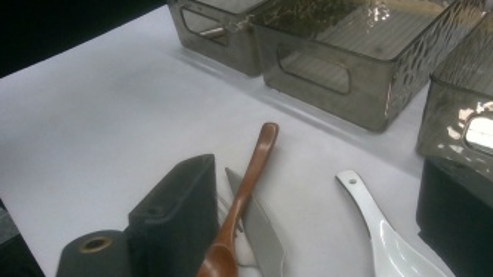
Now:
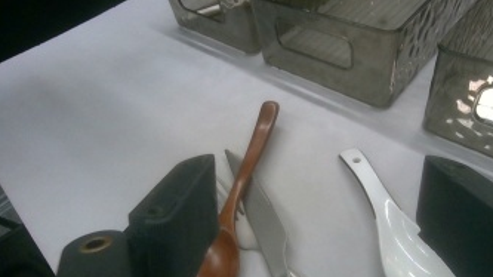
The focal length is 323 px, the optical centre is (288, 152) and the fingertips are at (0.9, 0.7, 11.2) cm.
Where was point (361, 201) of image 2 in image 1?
[357, 221]
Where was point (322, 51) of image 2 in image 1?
[320, 76]
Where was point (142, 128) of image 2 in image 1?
[144, 144]
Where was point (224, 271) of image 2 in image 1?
out of view
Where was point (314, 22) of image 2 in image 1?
[314, 50]
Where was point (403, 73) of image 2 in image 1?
[397, 100]
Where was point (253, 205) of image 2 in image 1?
[252, 222]
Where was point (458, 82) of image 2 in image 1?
[449, 110]
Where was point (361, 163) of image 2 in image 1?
[357, 184]
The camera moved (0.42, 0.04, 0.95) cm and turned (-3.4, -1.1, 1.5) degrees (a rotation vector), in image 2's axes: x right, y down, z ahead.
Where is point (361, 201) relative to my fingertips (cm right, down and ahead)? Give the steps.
In image 1: (357, 221)
Lens distortion: small
Corrected for the turn = (357, 221) rotated by (3.4, 1.1, -1.5) degrees = (364, 200)
Disparity in x = 364 - 361 = 3 px, too small to triangulate
Depth ≈ 23.2 cm
Right of the camera = (x - centre x) * depth / focal length = (361 - 288) * 23.2 / 323 = 5.2 cm
Down from the camera = (y - centre y) * depth / focal length = (201 - 152) * 23.2 / 323 = 3.5 cm
From the fingertips = (right, down, depth) - fingertips = (5.2, 3.5, 23.2) - (0.9, 0.7, 11.2) = (4.3, 2.8, 12.0) cm
Between the fingers? no
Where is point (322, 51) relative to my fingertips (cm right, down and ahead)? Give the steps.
In image 1: (320, 76)
Lens distortion: small
Corrected for the turn = (320, 76) rotated by (3.4, 1.1, -1.5) degrees = (325, 54)
Disparity in x = 325 - 322 = 3 px, too small to triangulate
Depth ≈ 29.0 cm
Right of the camera = (x - centre x) * depth / focal length = (322 - 288) * 29.0 / 323 = 3.1 cm
Down from the camera = (y - centre y) * depth / focal length = (51 - 152) * 29.0 / 323 = -9.1 cm
From the fingertips = (right, down, depth) - fingertips = (3.1, -9.1, 29.0) - (0.9, 0.7, 11.2) = (2.2, -9.8, 17.8) cm
Between the fingers? no
